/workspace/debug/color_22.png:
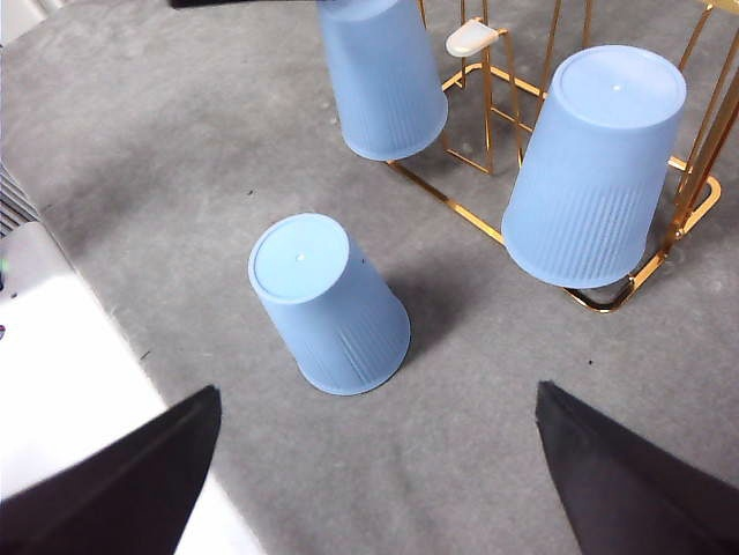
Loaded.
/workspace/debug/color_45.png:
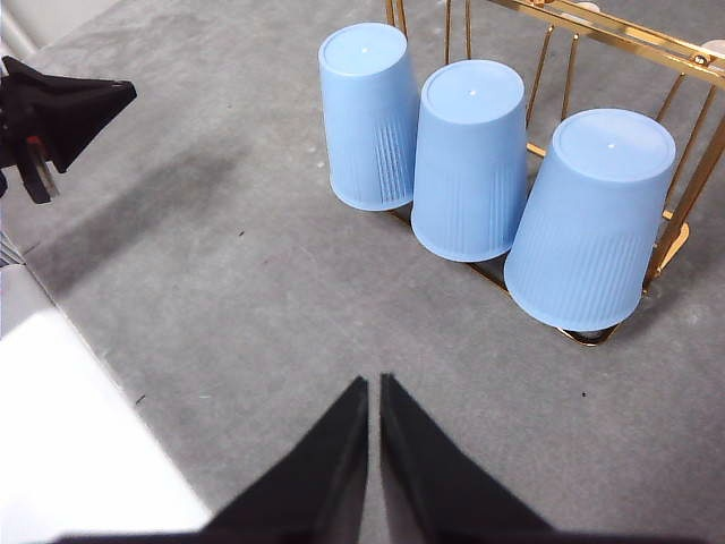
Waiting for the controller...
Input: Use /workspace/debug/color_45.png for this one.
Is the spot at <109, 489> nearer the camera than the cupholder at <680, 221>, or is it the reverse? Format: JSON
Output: {"result": "cupholder at <680, 221>"}
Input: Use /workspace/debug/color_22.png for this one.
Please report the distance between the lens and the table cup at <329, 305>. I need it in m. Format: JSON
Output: {"result_m": 0.263}
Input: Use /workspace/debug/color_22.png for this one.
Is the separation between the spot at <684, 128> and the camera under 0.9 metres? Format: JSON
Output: {"result": true}
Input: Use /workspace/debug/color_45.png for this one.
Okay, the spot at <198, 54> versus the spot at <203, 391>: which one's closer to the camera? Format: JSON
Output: {"result": "spot at <203, 391>"}
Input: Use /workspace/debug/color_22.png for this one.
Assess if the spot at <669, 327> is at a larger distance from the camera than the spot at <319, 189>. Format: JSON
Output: {"result": false}
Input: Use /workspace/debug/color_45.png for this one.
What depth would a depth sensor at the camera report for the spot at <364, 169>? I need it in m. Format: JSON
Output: {"result_m": 0.347}
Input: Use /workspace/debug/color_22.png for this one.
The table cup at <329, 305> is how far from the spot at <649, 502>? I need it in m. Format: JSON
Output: {"result_m": 0.196}
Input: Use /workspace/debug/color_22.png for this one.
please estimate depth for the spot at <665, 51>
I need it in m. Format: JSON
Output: {"result_m": 0.423}
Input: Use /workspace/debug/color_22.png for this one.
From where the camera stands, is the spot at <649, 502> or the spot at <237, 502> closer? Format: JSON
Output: {"result": "spot at <649, 502>"}
